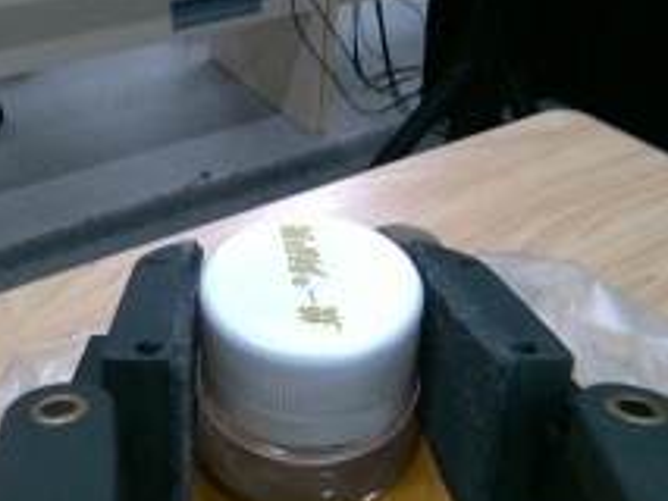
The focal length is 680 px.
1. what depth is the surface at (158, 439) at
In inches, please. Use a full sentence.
Measured from the camera, the surface at (158, 439) is 2.8in away.
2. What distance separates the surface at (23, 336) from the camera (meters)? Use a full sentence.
Measured from the camera, the surface at (23, 336) is 0.356m away.
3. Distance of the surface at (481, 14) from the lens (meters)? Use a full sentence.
The estimated depth of the surface at (481, 14) from the camera is 1.397m.
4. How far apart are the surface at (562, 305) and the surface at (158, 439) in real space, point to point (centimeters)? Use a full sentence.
Measured point to point, the surface at (562, 305) and the surface at (158, 439) are 24.7cm apart.
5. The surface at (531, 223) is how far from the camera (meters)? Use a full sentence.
The surface at (531, 223) lies at roughly 0.476m from the camera.
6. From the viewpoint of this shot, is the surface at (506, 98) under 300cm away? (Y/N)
Y
